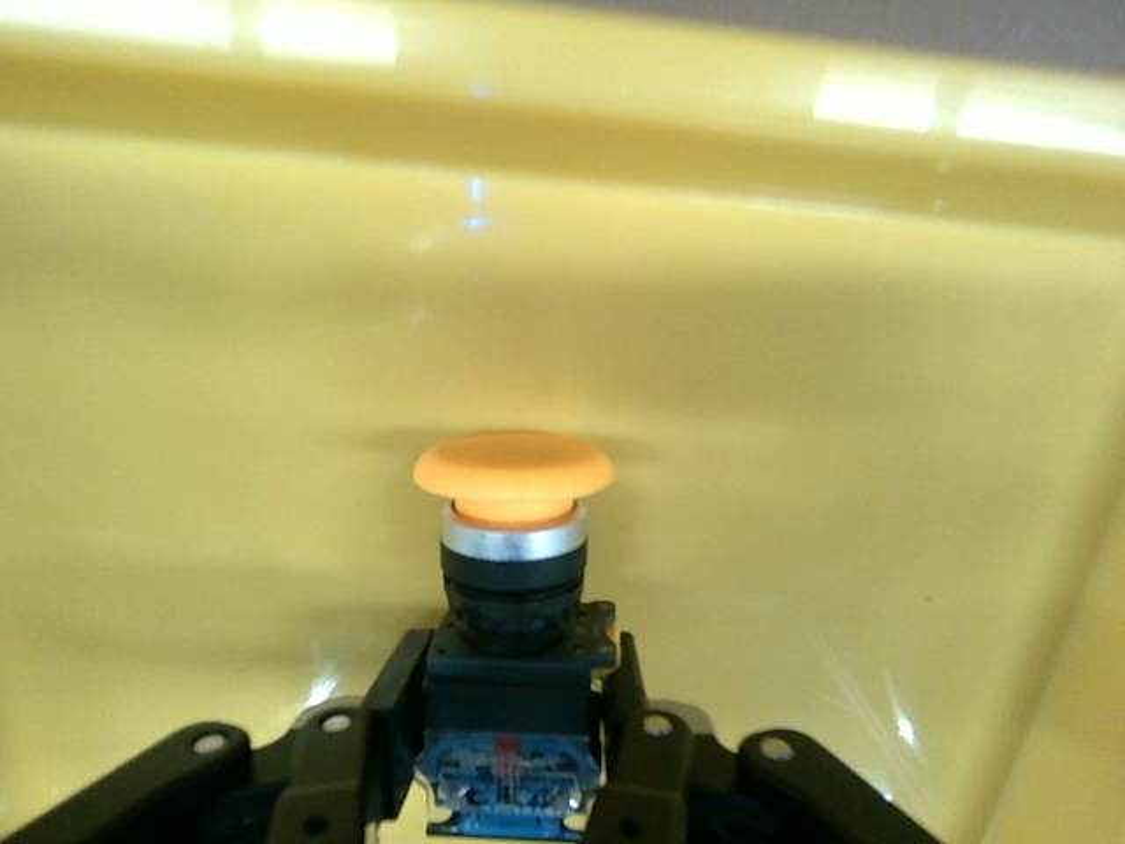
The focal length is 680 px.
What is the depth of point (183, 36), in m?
0.122
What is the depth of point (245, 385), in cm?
14.8
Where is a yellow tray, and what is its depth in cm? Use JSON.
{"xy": [319, 238], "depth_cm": 13.9}
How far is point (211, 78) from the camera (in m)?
0.125
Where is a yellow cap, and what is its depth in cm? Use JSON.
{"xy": [505, 479], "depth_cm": 13.1}
